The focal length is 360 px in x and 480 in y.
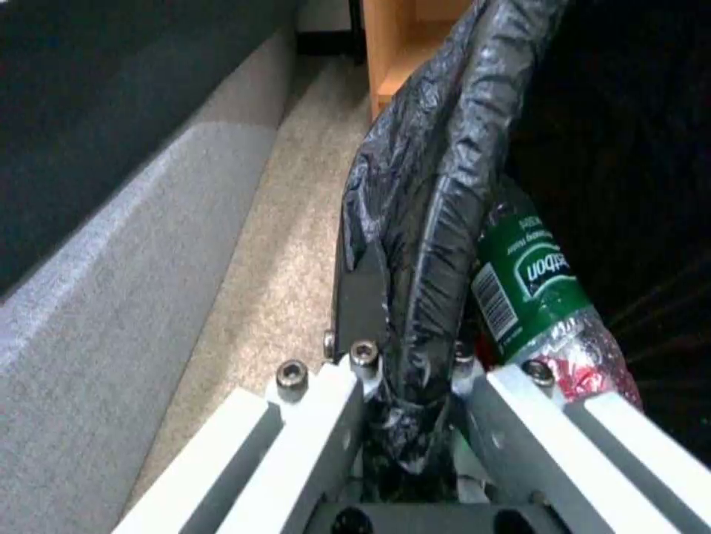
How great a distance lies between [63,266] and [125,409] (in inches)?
4.45

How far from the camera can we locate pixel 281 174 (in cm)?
65.2

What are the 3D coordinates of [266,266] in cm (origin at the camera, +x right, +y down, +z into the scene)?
(-12.5, 0.0, 51.7)

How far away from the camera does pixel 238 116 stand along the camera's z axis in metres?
0.53

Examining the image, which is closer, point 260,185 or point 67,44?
point 67,44

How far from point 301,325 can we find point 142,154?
8.66 inches

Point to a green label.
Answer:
(530,285)

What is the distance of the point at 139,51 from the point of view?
31.1 centimetres

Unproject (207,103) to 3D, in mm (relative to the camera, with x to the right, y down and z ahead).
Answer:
(-178, -149, 440)

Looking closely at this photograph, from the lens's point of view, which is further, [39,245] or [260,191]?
[260,191]

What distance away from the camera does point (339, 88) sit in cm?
83.1

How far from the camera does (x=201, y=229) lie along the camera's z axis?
17.51 inches

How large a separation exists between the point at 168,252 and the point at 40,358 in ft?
0.47

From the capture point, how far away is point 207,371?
0.42m

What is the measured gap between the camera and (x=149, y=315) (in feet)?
1.16

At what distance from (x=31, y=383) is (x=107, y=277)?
0.08 metres

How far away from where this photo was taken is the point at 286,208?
59.3 cm

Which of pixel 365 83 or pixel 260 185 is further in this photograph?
pixel 365 83
